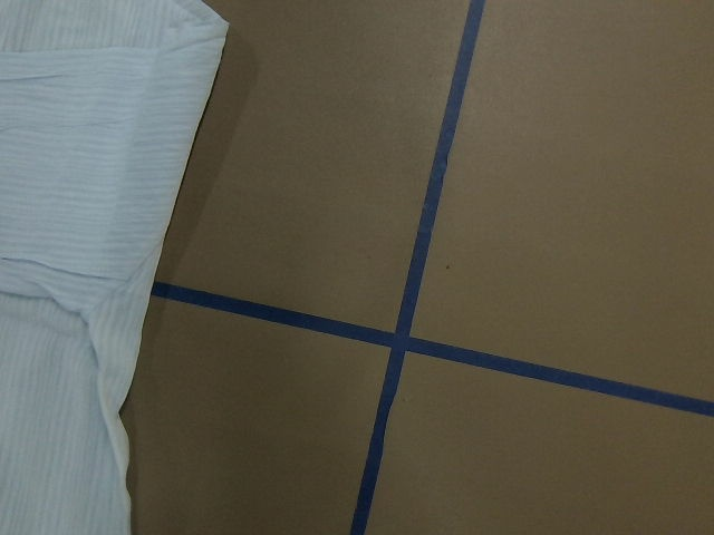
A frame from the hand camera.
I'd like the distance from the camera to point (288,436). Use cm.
Close to 34.4 cm.
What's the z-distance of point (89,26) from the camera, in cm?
Looks like 35.1 cm.
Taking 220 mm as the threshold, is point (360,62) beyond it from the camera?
yes
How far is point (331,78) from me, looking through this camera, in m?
That's 0.355 m.
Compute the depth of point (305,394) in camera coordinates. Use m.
Approximately 0.346 m.
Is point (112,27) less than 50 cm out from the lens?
yes
